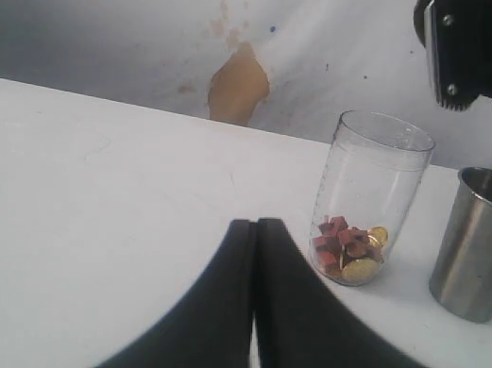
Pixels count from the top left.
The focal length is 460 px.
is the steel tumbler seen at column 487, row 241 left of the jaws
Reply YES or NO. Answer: NO
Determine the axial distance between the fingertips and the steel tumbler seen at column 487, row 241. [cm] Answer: approx. 23.6cm
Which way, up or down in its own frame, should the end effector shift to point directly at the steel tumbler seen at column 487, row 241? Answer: down
